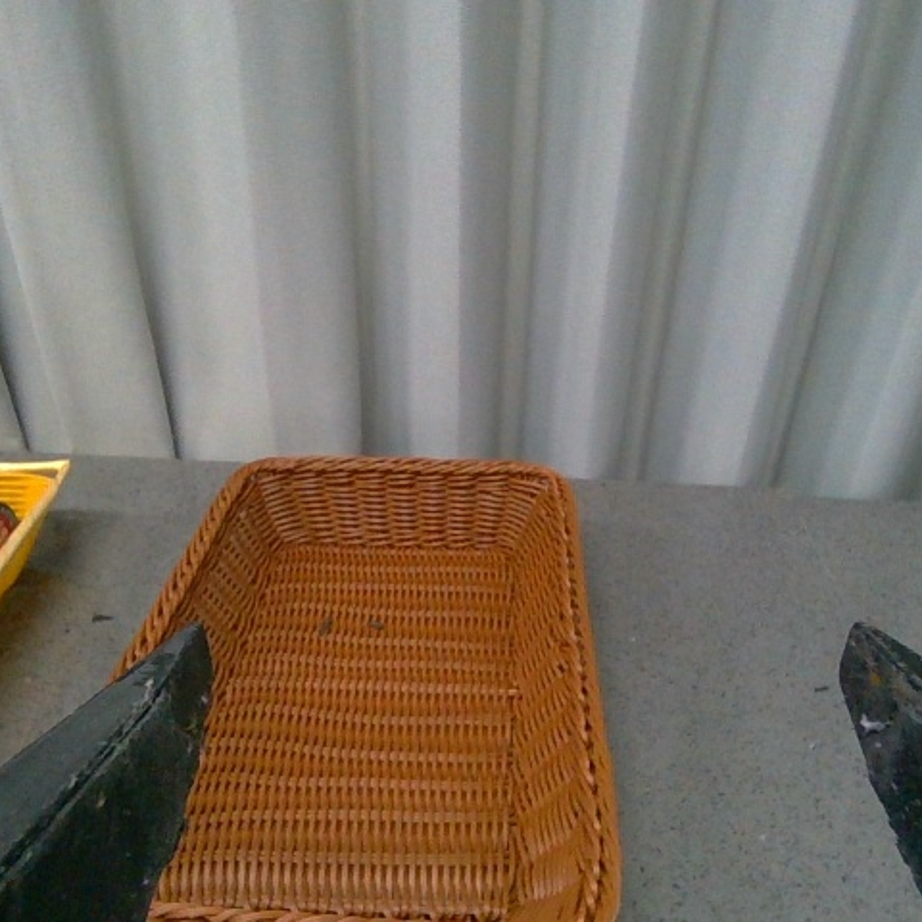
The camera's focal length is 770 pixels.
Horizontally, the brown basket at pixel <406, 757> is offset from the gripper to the left.
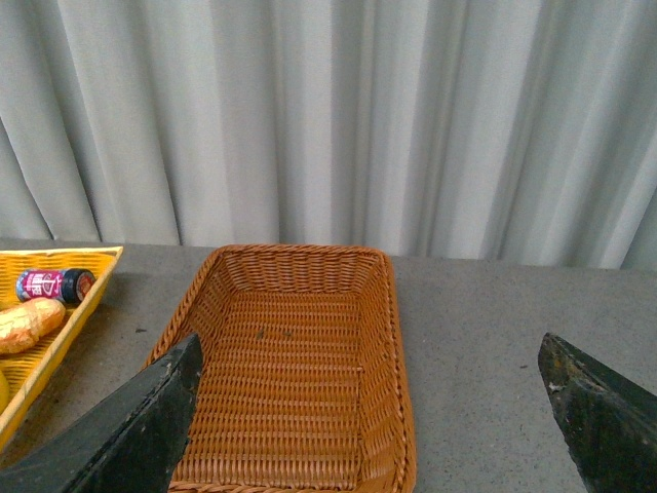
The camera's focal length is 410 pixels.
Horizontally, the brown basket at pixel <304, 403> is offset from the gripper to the left.
